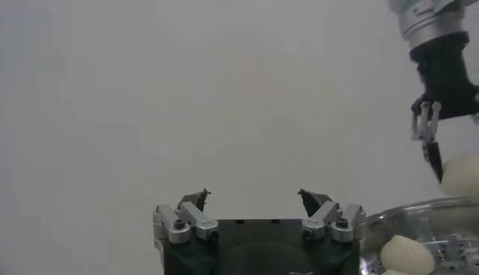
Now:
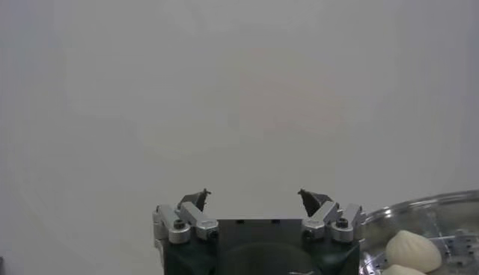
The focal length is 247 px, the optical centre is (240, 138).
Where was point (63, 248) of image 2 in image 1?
[58, 252]
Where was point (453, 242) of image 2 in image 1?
[446, 246]
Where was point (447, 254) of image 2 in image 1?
[440, 259]
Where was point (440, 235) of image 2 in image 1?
[433, 239]
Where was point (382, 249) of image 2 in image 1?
[377, 254]
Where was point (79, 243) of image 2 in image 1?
[74, 247]
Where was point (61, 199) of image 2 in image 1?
[56, 203]
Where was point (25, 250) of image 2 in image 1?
[18, 255]
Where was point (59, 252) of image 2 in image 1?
[53, 257]
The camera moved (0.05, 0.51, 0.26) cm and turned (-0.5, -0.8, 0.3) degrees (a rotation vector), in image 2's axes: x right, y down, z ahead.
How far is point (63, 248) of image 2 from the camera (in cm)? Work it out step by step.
Match in image 1: (58, 252)
Lens distortion: small
With the camera's turn undone = (58, 252) rotated by (0.5, 0.8, -0.3) degrees = (65, 249)
Parallax in x = 65 - 63 = 2 px, too small to triangulate
Estimated depth ≈ 53.4 cm
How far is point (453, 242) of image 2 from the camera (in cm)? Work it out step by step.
Match in image 1: (446, 246)
Lens distortion: small
With the camera's turn undone = (446, 246) rotated by (0.5, 0.8, -0.3) degrees = (452, 244)
Parallax in y = 244 - 242 = 2 px, too small to triangulate
Estimated depth ≈ 41.2 cm
